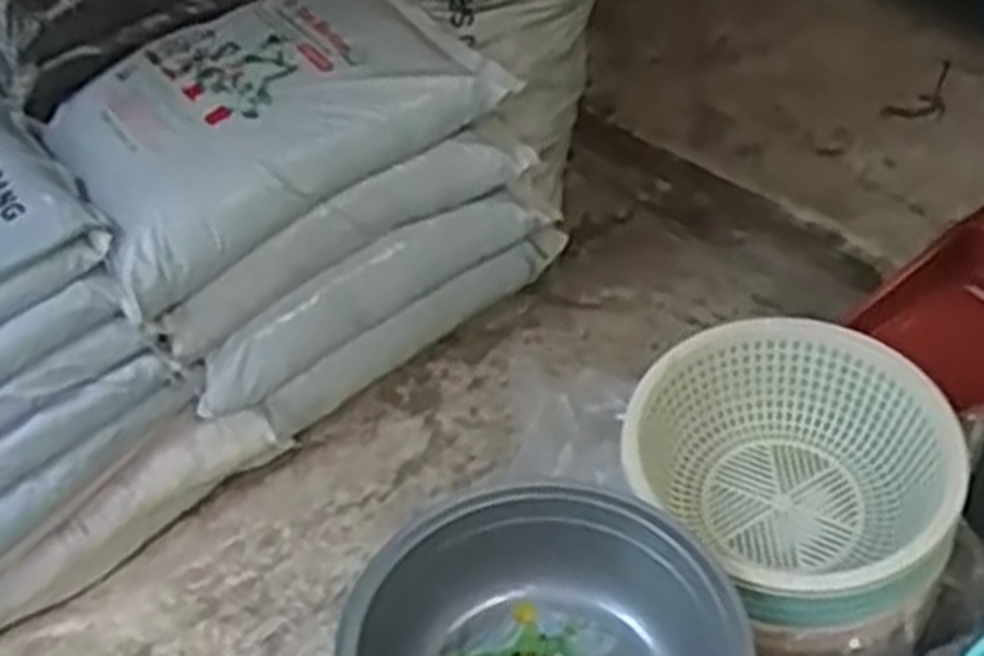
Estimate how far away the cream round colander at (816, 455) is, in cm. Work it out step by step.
Endpoints: (621, 453), (968, 453)
Actual size ≈ 26.3 cm
Size in the image = 968 - 621 = 347 px
Focal length ≈ 1110 px
Distance = focal length * actual size / size in the image = 1110 * 26.3 / 347 = 84.1 cm
